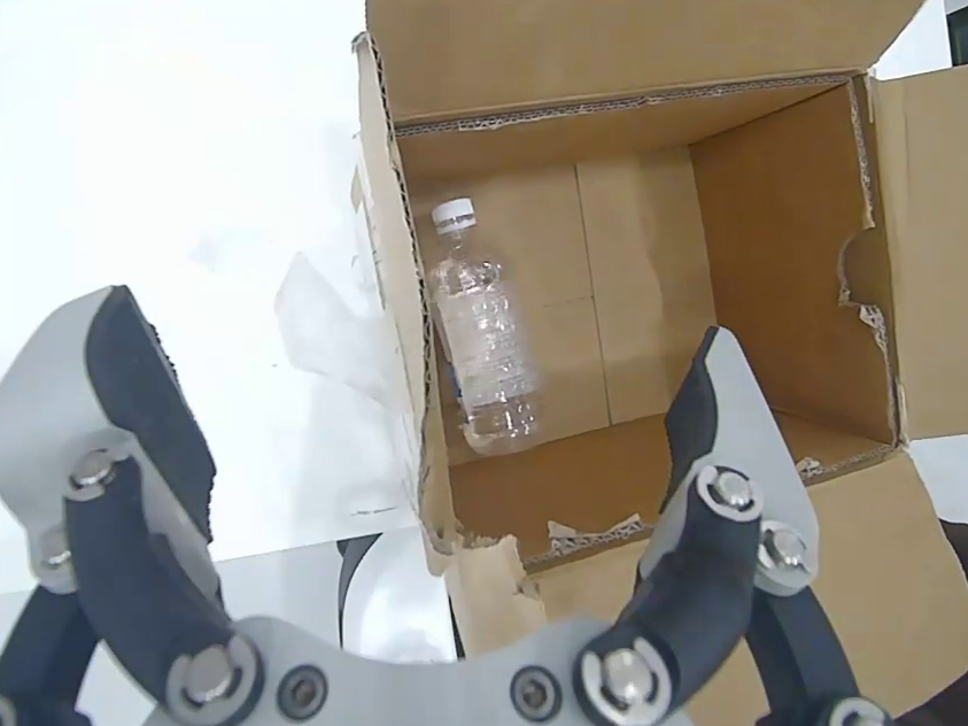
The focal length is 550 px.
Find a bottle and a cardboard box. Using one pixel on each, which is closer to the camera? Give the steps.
Bottle: at (477, 311), depth ≈ 38.7 cm
Cardboard box: at (625, 37), depth ≈ 25.2 cm
Compare the depths: 25.2 < 38.7
Answer: cardboard box
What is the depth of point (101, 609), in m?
0.069
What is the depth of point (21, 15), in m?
0.371
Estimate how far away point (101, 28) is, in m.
0.382
